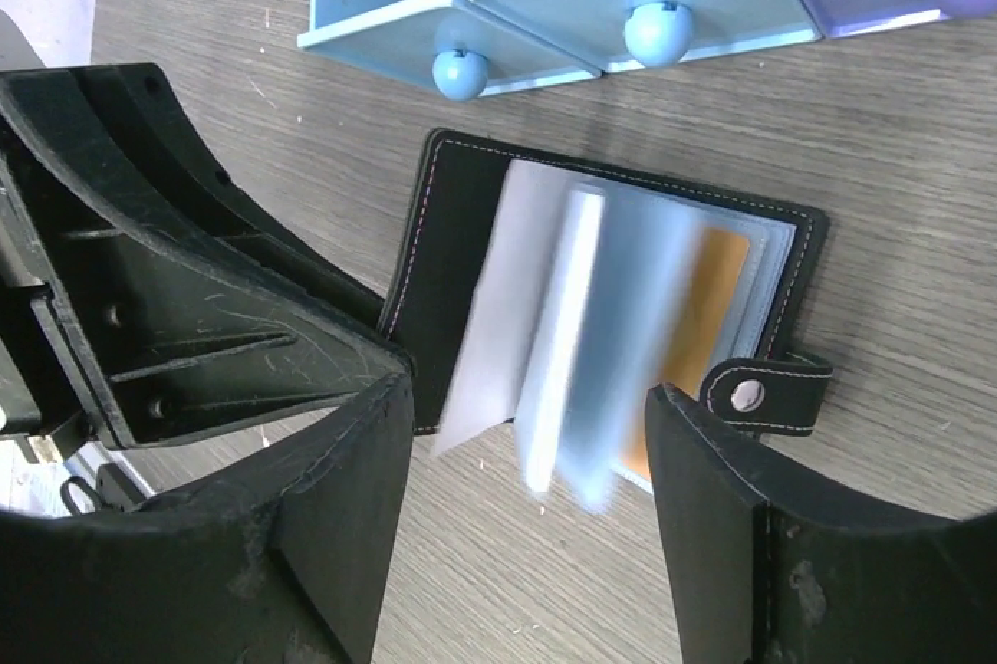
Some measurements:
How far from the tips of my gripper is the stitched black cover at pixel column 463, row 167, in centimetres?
roughly 6.5 cm
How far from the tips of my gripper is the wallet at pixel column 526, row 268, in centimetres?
roughly 4.6 cm
